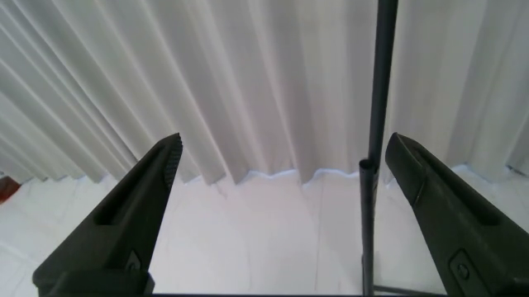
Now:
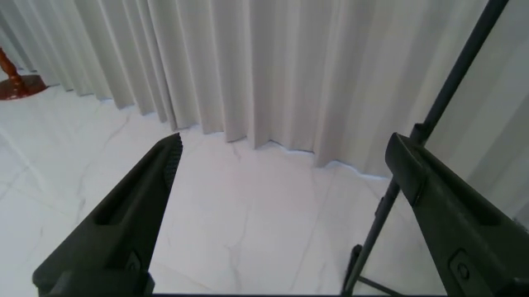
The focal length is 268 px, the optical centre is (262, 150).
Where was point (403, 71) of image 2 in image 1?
[350, 69]
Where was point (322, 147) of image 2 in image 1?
[301, 161]
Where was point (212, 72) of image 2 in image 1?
[169, 124]
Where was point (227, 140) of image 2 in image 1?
[208, 182]
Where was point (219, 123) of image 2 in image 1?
[193, 167]
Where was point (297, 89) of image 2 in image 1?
[255, 116]
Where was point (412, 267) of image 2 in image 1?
[425, 258]
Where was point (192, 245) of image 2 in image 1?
out of view
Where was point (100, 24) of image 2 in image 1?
[46, 111]
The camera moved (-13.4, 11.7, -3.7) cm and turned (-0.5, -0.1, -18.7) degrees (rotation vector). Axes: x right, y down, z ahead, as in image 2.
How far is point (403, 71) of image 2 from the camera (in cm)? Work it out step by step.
In image 1: (350, 69)
Lens distortion: small
Without the rotation = (350, 69) rotated by (0.5, 0.1, 18.7) degrees = (372, 99)
Disparity in x = 372 - 403 = -31 px
Pixels from centre = 372 - 262 = 110 px
Depth = (focal length * move right - pixels from centre * move ahead) / disparity = (268 * (-13.4) - 110 * (-3.7)) / (-31) = (-3591.2 - (-407)) / (-31) = -3184.2 / (-31) = 102.7 cm
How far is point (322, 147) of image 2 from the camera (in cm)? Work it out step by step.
In image 1: (301, 161)
Lens distortion: small
Without the rotation = (301, 161) rotated by (0.5, 0.1, 18.7) degrees = (296, 171)
Disparity in x = 296 - 322 = -26 px
Pixels from centre = 296 - 262 = 34 px
Depth = (focal length * move right - pixels from centre * move ahead) / disparity = (268 * (-13.4) - 34 * (-3.7)) / (-26) = (-3591.2 - (-125.8)) / (-26) = -3465.4 / (-26) = 133.3 cm
